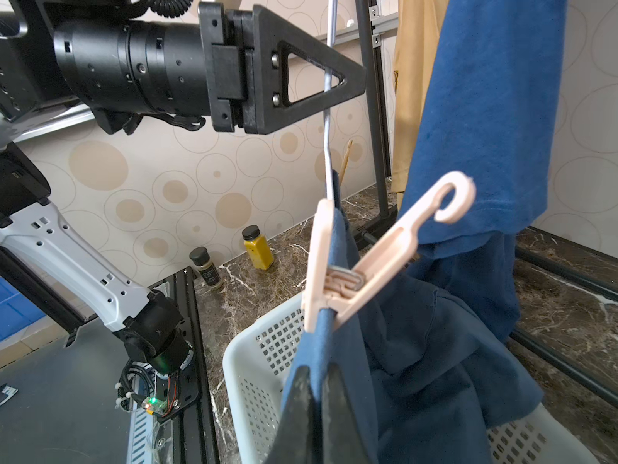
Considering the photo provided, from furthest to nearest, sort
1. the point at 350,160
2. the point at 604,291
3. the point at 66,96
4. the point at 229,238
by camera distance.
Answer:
the point at 350,160, the point at 229,238, the point at 604,291, the point at 66,96

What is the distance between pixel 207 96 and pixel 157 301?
388mm

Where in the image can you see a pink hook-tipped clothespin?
(370,261)

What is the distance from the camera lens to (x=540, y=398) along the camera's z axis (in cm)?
23.5

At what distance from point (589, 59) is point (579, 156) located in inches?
5.95

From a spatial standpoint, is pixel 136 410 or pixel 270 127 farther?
pixel 136 410

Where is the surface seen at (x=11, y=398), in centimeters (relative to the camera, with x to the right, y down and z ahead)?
(-62.2, 32.4, 56.6)

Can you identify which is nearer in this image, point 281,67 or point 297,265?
point 281,67

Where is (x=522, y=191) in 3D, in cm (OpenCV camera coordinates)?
(14.9, -2.7, 17.5)

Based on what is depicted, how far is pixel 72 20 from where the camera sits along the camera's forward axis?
17.0cm

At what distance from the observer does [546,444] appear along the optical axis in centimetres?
22.8

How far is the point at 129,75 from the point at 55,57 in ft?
0.18

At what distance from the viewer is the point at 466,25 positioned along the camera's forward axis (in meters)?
0.17

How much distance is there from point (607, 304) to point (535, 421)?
30.3 cm

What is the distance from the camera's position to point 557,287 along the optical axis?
1.410 feet

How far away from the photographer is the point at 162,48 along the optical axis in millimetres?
172

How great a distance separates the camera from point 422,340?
30.6cm

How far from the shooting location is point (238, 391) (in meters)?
0.33
